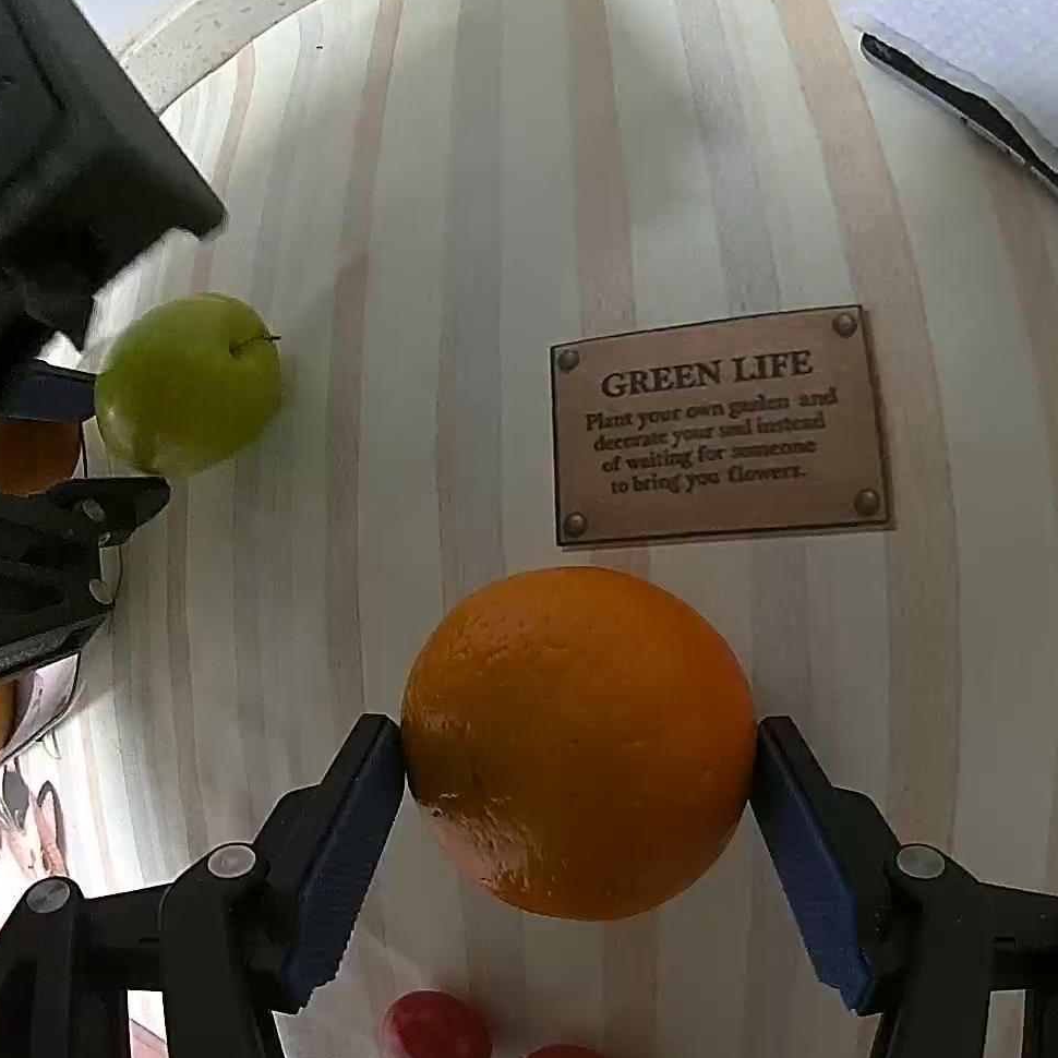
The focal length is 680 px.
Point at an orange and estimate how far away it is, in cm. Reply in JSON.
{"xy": [579, 742], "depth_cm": 9.7}
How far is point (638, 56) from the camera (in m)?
0.152
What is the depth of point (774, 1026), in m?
0.126
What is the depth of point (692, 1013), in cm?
13.4
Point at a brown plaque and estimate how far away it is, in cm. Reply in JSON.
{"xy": [721, 425], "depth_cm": 14.1}
